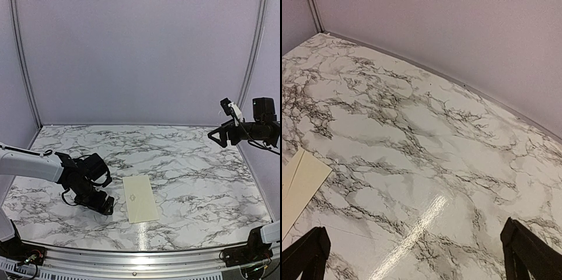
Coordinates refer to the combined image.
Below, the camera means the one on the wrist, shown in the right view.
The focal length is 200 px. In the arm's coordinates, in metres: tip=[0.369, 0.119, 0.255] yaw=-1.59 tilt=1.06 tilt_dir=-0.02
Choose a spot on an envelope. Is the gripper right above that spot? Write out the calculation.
Envelope: at (289, 195)
Spot straight below the gripper: (413, 255)
Error right in the image ≈ -0.253 m
Error up in the image ≈ 0.098 m
Image right, in the arm's axes = (cos(yaw), sin(yaw)) = (cos(-1.59), sin(-1.59)) = (-0.019, -1.000)
Image up, in the arm's axes = (-sin(yaw), cos(yaw)) = (1.000, -0.019)
Move = error right × image right + error up × image up = -0.253 × (-0.019, -1.000) + 0.098 × (1.000, -0.019) = (0.103, 0.251) m
Goal = tip + move = (0.369, 0.119) + (0.103, 0.251) = (0.472, 0.370) m
Length of the move = √(0.103² + 0.251²) = 0.271 m
Lined up (within 0.02 m)? 0.271 ≥ 0.02, so no
